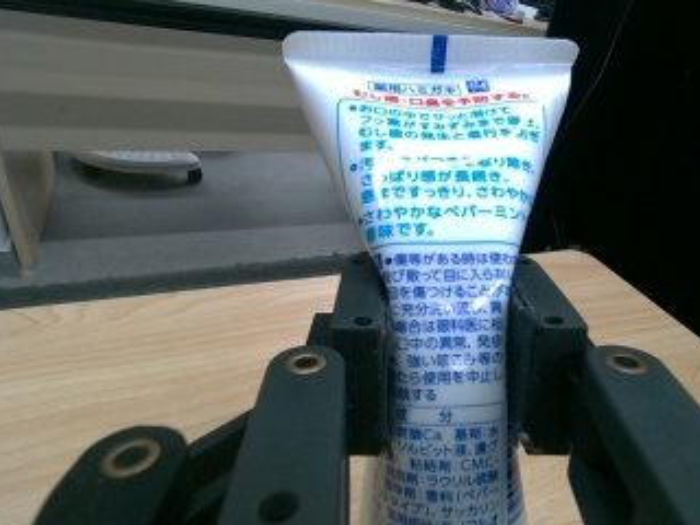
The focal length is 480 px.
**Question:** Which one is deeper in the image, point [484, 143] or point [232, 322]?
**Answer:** It would be point [232, 322].

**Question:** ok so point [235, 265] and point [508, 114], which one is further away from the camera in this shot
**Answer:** Point [235, 265] is more distant.

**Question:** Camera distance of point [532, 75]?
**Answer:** Maybe 0.092 meters.

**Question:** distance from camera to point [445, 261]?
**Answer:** Looks like 0.086 meters.

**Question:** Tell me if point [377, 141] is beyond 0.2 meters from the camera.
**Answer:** No

